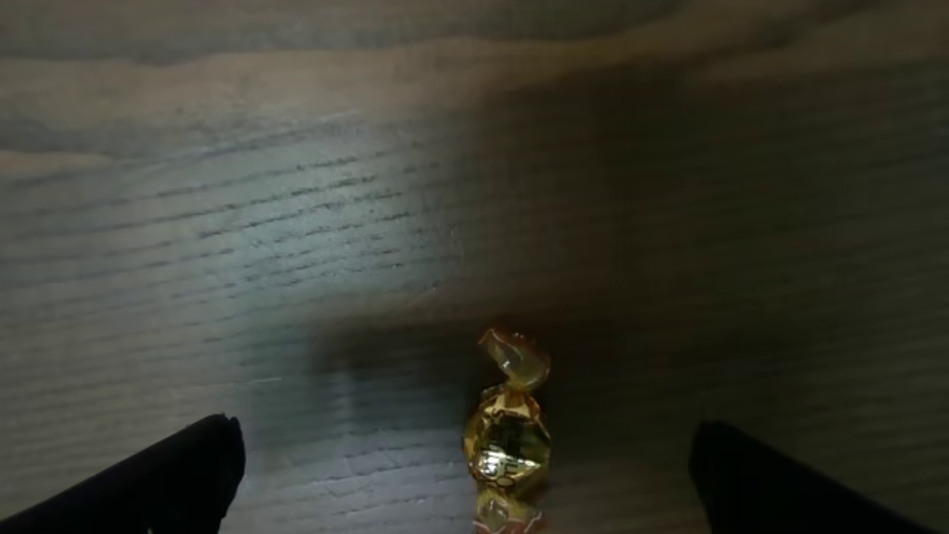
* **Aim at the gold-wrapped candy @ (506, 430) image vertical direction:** down
